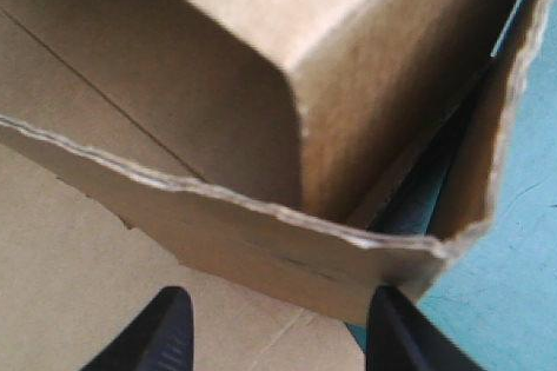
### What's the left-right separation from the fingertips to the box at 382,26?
Right 1.8cm

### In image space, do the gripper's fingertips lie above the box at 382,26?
No

